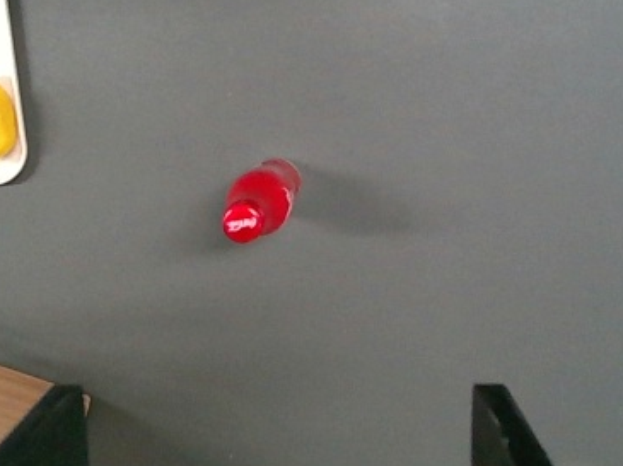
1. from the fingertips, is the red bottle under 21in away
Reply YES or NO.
YES
